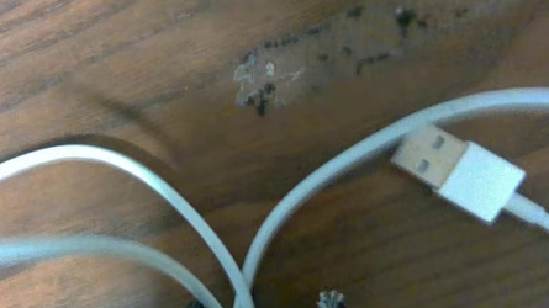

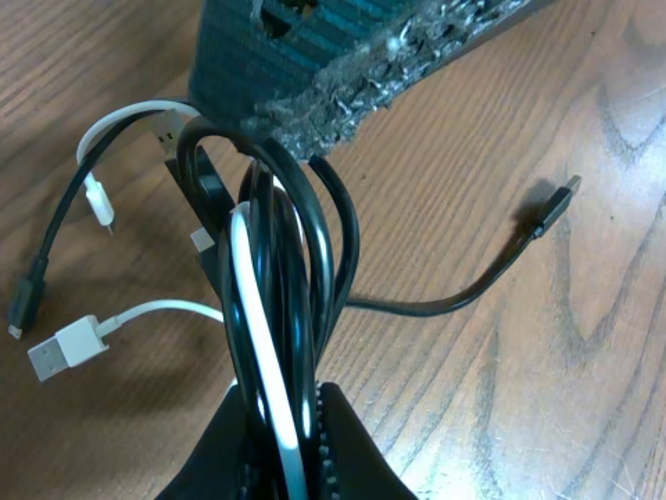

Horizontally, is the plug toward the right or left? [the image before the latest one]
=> right
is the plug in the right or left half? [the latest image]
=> left
